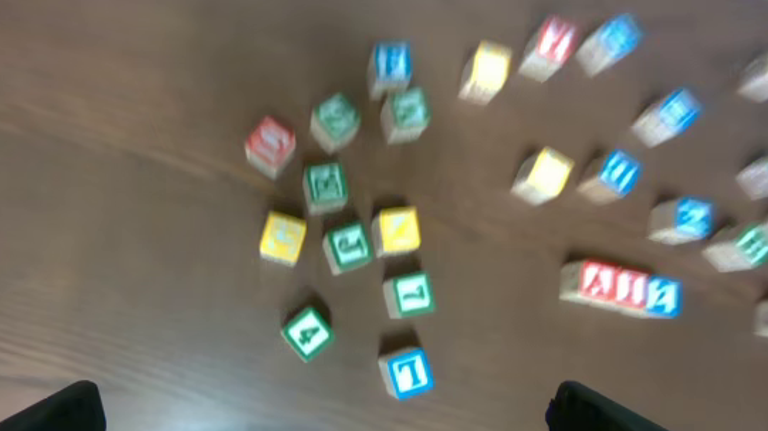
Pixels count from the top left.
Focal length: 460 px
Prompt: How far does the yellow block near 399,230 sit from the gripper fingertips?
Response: 284 millimetres.

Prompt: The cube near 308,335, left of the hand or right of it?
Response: Left.

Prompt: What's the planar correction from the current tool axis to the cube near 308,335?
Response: Left: 10 millimetres / down: 141 millimetres.

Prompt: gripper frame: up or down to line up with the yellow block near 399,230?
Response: Down.

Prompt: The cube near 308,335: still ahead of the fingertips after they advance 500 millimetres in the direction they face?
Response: No.

